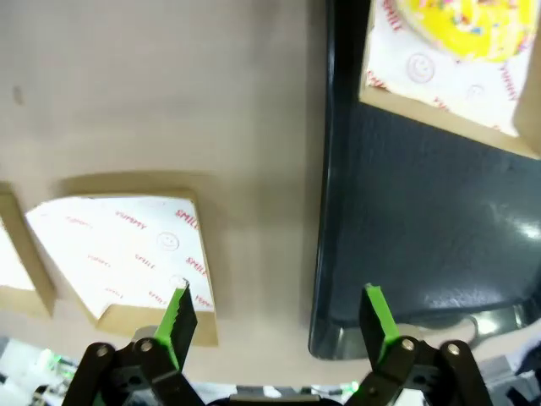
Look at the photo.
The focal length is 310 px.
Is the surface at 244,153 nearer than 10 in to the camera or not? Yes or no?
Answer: yes
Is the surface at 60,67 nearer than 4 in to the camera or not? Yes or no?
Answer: no
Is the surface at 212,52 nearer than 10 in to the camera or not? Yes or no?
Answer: yes
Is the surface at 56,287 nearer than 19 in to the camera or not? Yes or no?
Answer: yes
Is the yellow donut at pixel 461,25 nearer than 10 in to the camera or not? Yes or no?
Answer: yes
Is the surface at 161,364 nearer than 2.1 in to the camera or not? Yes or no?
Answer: no
